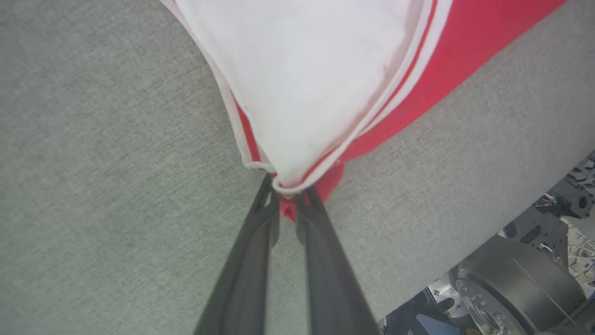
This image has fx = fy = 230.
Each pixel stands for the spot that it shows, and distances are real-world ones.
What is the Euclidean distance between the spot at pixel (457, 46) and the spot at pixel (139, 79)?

about 182 millimetres

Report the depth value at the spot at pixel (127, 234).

about 125 millimetres

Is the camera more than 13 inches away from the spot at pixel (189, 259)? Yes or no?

no

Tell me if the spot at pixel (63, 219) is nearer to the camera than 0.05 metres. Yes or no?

no

